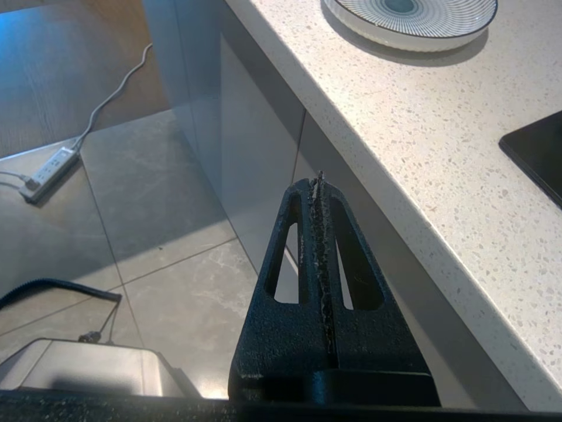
Question: What's the z-distance of the striped plate at (414, 20) from the camera, in m?
Answer: 0.385 m

Question: From the spot at pixel (259, 81), how far is the striped plate at (414, 20), in m?
Answer: 0.212 m

Question: The spot at pixel (437, 305) closer than 0.2 m to the lens? Return a boolean.
Answer: false

